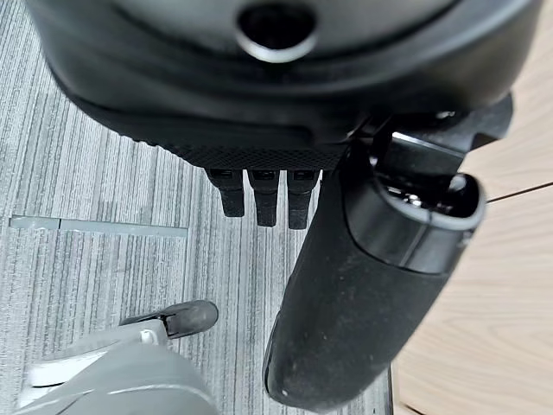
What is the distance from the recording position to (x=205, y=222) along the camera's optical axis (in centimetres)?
58.4

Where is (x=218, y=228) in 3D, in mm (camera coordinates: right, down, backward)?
(-161, 25, -589)

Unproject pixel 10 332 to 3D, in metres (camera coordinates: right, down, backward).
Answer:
(-0.499, 0.205, -0.454)

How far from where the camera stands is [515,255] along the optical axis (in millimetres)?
392

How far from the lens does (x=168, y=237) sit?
55.9 centimetres

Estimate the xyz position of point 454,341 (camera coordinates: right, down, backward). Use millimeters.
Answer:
(303, 227, -477)

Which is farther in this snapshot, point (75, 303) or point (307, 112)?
point (75, 303)

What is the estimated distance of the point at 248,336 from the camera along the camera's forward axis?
57.0 cm

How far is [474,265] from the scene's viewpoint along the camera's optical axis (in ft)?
1.47

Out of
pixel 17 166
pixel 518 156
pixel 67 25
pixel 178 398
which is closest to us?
pixel 67 25

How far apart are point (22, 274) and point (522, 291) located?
2.750 feet

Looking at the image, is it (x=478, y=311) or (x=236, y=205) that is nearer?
(x=236, y=205)

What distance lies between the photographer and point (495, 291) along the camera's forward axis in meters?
0.42

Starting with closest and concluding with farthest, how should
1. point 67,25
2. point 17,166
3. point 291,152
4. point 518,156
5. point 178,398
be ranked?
point 67,25 < point 291,152 < point 178,398 < point 518,156 < point 17,166

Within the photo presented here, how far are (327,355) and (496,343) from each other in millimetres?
495

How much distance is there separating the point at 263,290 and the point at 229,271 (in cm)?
9.0

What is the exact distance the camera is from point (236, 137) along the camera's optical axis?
5.9 centimetres

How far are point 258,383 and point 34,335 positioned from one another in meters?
0.43

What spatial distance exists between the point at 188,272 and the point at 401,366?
53.0 centimetres

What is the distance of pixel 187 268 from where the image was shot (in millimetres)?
557

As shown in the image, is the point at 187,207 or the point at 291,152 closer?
the point at 291,152

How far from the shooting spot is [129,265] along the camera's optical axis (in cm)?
52.4

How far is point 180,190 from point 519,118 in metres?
0.63
